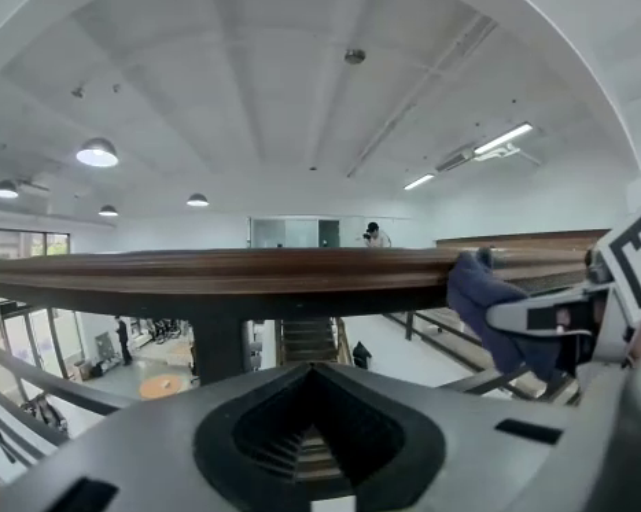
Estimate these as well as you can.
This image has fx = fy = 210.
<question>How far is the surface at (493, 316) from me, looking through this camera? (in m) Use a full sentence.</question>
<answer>Along the camera's viewing axis, the surface at (493, 316) is 0.173m out.</answer>
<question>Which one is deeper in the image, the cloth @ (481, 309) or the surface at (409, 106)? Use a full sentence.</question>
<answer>Comparing how far the surface at (409, 106) and the cloth @ (481, 309) are from the camera, the farther is the surface at (409, 106).</answer>
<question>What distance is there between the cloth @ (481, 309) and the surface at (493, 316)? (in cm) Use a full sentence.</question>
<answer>A string stretched from the cloth @ (481, 309) to the surface at (493, 316) would measure 1.6cm.</answer>
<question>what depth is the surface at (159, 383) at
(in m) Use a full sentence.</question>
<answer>From the lens, the surface at (159, 383) is about 3.560m away.</answer>
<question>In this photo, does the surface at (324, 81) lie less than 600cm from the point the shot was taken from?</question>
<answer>yes</answer>
